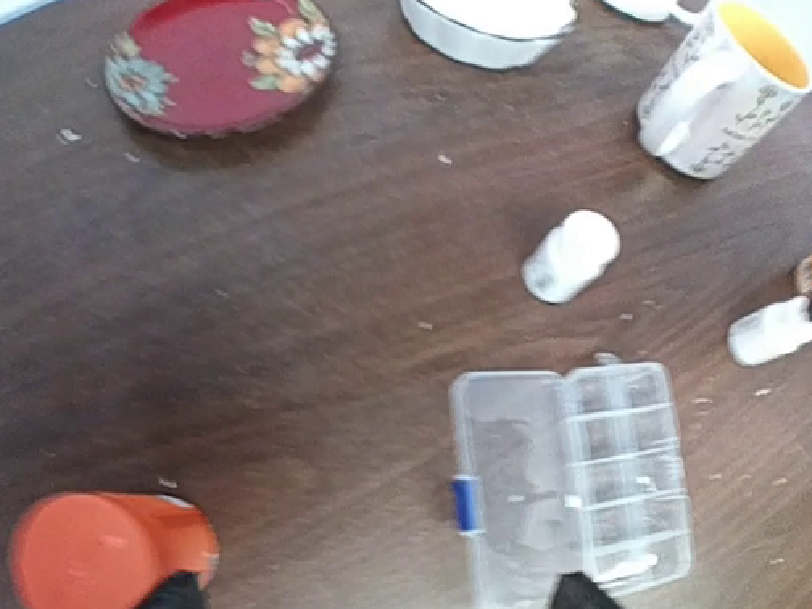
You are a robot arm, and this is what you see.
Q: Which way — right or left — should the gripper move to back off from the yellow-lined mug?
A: left
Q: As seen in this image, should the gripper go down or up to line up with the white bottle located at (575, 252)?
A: up
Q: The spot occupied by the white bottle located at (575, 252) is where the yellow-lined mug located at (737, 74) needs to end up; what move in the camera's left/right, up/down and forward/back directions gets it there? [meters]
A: left: 0.120 metres, down: 0.116 metres, forward: 0.004 metres
